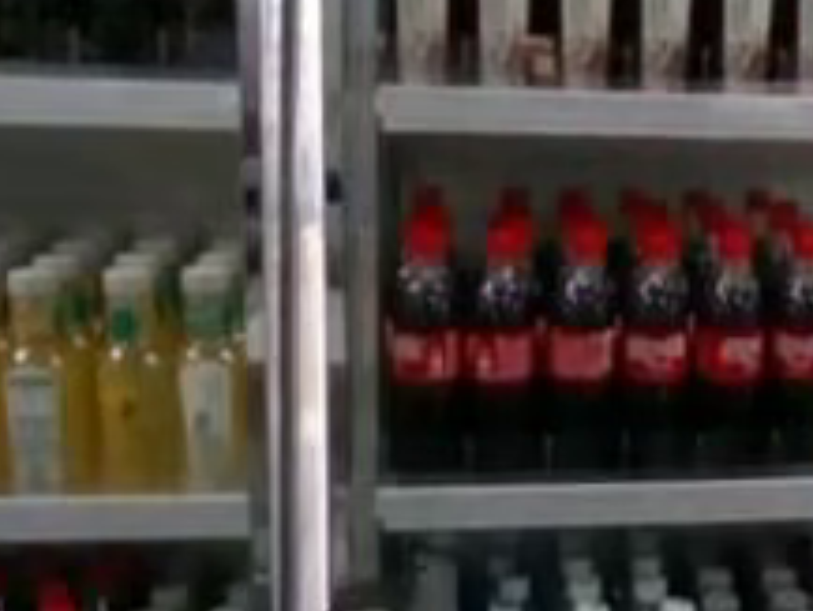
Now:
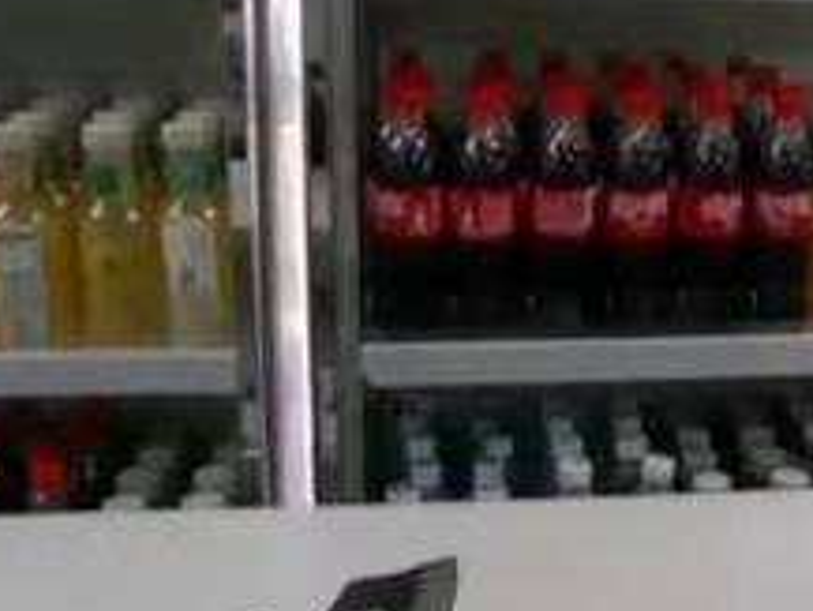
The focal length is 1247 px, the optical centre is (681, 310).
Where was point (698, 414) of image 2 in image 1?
[719, 553]
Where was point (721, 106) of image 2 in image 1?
[740, 247]
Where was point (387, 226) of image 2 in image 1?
[404, 370]
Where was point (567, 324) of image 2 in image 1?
[585, 467]
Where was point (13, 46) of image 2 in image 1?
[42, 184]
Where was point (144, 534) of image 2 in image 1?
out of view
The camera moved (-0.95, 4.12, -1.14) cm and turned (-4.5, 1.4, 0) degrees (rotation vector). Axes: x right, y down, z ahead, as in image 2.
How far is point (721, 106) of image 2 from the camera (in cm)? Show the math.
Match in image 1: (740, 247)
Lens distortion: small
Without the rotation = (740, 247) rotated by (4.5, -1.4, 0) degrees = (710, 148)
Shift in y = 148 − 106 = 42 px
Pixels from centre = 148 − 310 = -162 px
Depth = (focal length × move down − pixels from centre × move ahead) ÷ shift = (1247 × 4.12 − (-162) × (-1.14)) ÷ 42 = (5137.64 − 184.68) ÷ 42 = 4952.96 ÷ 42 = 117.9 cm
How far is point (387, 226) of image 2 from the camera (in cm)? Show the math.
Match in image 1: (404, 370)
Lens distortion: small
Without the rotation = (404, 370) rotated by (4.5, -1.4, 0) degrees = (372, 272)
Shift in y = 272 − 226 = 46 px
Pixels from centre = 272 − 310 = -38 px
Depth = (focal length × move down − pixels from centre × move ahead) ÷ shift = (1247 × 4.12 − (-38) × (-1.14)) ÷ 46 = (5137.64 − 43.32) ÷ 46 = 5094.32 ÷ 46 = 110.7 cm
